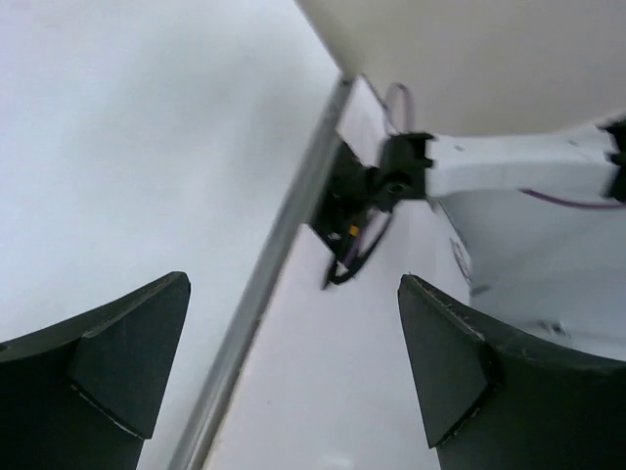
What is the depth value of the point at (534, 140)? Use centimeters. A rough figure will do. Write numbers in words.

Forty-three centimetres

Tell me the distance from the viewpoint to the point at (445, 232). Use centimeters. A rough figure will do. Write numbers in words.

Ninety-one centimetres

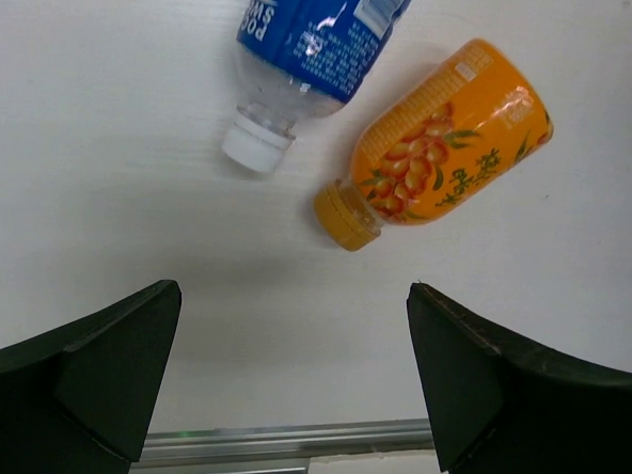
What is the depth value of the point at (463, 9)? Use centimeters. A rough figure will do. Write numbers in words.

Twenty-three centimetres

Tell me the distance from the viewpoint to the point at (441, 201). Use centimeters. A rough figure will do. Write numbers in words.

Twenty centimetres

